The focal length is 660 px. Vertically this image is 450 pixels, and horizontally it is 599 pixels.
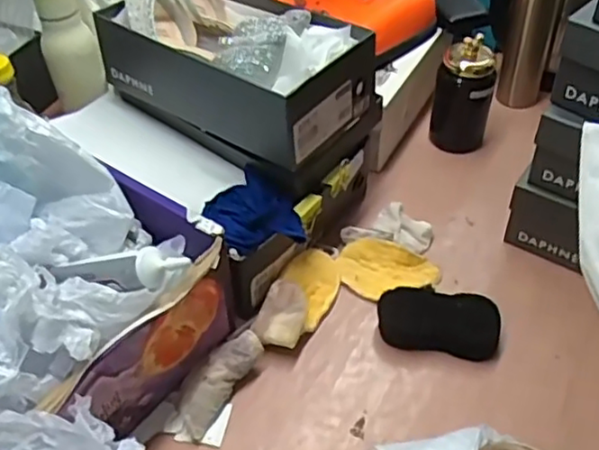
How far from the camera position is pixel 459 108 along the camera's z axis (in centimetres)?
86.4

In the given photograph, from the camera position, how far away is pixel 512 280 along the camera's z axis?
75.6 centimetres

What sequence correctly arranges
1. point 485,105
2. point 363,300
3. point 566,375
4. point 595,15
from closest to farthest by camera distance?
point 595,15, point 566,375, point 363,300, point 485,105

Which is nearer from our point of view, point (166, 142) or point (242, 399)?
point (242, 399)

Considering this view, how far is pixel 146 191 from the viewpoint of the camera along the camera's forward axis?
2.143 ft

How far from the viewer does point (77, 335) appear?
0.515m

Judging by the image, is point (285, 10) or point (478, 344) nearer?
point (478, 344)

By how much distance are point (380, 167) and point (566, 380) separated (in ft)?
1.203

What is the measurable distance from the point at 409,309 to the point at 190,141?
0.326 metres

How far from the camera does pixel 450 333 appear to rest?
690 mm

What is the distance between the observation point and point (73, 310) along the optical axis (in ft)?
1.721

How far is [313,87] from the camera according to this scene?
643 millimetres

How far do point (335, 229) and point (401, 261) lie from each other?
108 mm

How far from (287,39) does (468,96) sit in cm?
29.9

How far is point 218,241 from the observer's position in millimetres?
612

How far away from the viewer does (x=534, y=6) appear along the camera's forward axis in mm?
907

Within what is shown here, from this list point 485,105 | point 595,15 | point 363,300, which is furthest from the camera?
point 485,105

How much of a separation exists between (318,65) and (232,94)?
0.090m

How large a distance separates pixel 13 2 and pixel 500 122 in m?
0.703

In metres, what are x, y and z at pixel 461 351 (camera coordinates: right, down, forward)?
(0.170, 0.132, 0.689)

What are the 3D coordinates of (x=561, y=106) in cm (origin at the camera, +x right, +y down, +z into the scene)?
(26.9, -12.1, 66.5)

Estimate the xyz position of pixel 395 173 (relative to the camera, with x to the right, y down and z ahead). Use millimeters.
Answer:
(153, -81, 1040)
